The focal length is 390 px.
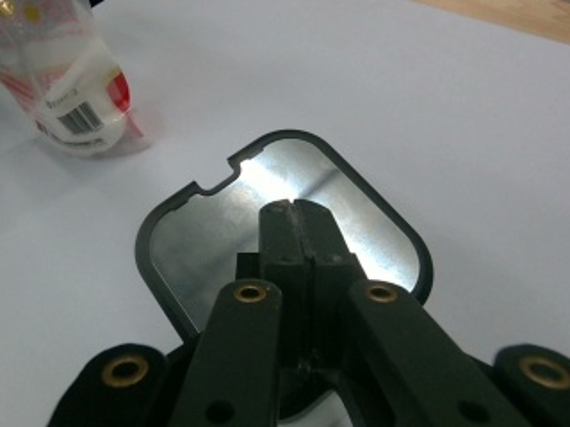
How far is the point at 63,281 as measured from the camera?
0.236 m

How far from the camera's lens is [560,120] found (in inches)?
9.73

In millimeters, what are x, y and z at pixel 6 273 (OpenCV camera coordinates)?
(-189, 40, 248)

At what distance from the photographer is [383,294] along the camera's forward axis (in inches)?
3.02

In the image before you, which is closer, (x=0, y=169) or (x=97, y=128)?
(x=97, y=128)

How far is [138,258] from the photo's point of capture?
237mm

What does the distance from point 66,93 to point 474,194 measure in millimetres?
256

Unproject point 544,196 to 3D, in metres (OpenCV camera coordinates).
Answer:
(0.140, -0.009, 0.218)

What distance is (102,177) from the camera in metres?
0.285

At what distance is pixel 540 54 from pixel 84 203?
34.4 centimetres

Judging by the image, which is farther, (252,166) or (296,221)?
(252,166)

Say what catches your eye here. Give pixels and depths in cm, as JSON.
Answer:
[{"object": "metal-faced lid", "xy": [196, 235], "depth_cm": 24.0}, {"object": "pouch", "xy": [63, 80], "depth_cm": 23.4}]

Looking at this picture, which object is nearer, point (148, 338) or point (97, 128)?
point (148, 338)

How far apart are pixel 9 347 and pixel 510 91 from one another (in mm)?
356

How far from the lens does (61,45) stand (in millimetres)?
224

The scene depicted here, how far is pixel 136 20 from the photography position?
42.6cm

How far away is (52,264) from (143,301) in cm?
7.9

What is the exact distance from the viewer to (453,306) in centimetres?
19.1
